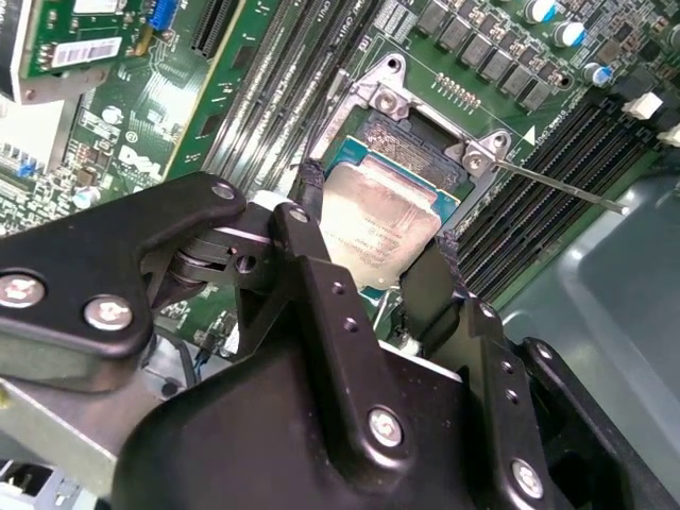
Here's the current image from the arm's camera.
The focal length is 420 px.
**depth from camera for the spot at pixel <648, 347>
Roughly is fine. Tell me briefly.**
It's roughly 149 millimeters from the lens.

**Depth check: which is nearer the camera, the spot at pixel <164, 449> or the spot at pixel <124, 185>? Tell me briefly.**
I'd say the spot at pixel <164, 449>.

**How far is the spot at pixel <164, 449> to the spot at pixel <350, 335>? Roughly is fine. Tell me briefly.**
I'd say 35 millimeters.

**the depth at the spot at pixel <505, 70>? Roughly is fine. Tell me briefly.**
Approximately 165 millimeters.

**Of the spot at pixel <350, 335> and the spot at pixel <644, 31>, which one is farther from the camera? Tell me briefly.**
The spot at pixel <644, 31>, I'd say.

